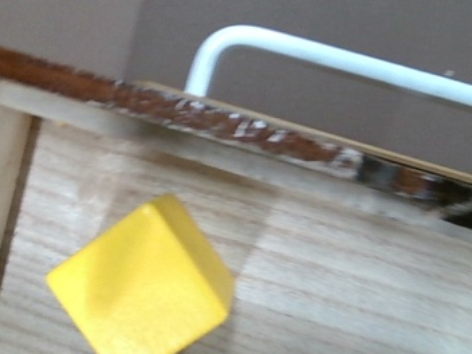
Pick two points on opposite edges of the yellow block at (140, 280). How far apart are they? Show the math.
Actual size ≈ 4.8 cm
Edges: (106, 232), (186, 346)
Apparent size = √((186 − 106)² + (346 − 232)²) = 139 px
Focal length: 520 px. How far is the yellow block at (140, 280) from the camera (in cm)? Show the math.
Distance from the camera = focal length × actual size / apparent size = 520 × 4.8 / 139 = 18.0 cm
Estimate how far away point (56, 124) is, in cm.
22.3
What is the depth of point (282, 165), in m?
0.176
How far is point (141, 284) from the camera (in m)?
0.177
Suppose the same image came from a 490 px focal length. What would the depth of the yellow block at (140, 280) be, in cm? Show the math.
Distance from the camera = focal length × actual size / apparent size = 490 × 4.8 / 139 = 16.9 cm
